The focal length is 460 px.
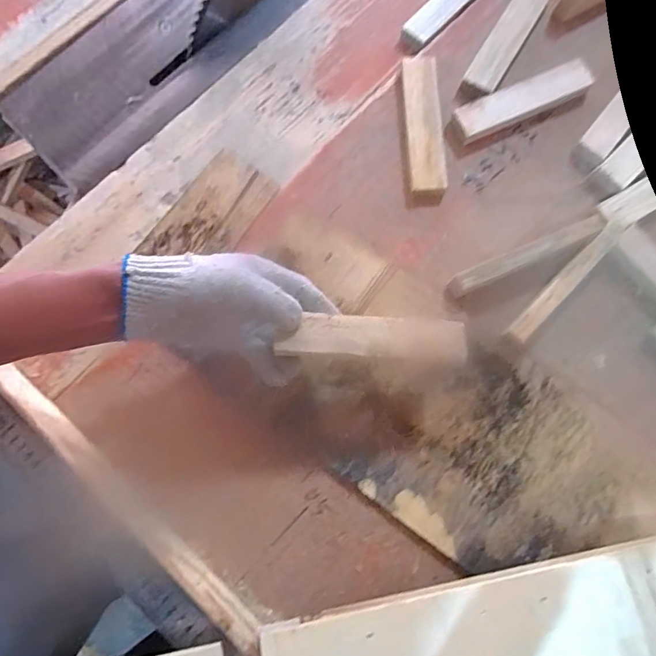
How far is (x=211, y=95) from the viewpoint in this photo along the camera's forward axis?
0.528 m

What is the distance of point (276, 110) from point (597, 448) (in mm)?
488

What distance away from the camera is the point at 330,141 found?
0.507 m

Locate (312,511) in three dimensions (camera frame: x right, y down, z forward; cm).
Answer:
(-1.5, 17.3, 43.4)

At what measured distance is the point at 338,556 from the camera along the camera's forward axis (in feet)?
1.399

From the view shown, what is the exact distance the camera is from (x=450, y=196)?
19.47 inches

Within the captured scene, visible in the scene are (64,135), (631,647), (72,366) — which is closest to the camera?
(631,647)

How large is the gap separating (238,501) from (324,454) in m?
0.091

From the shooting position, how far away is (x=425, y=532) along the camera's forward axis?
42.7 cm

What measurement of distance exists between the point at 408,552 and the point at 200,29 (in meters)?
0.606

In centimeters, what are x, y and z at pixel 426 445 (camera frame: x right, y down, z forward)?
(9.4, 11.2, 43.9)

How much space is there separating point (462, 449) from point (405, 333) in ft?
0.451

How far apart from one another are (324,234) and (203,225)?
127 mm

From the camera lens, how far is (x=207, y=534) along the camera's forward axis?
42.0 centimetres

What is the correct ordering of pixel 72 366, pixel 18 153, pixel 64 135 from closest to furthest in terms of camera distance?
pixel 72 366 → pixel 64 135 → pixel 18 153

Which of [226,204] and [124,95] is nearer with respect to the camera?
[226,204]

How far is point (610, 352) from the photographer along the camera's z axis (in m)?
0.468

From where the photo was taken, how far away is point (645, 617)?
1.243ft

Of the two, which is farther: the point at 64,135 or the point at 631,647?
the point at 64,135

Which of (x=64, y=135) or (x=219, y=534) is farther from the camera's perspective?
(x=64, y=135)

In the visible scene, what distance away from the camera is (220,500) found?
1.405 ft

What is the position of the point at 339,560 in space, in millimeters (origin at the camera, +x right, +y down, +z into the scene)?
(10, 215, 426)

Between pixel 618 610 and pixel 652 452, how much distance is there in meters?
0.151
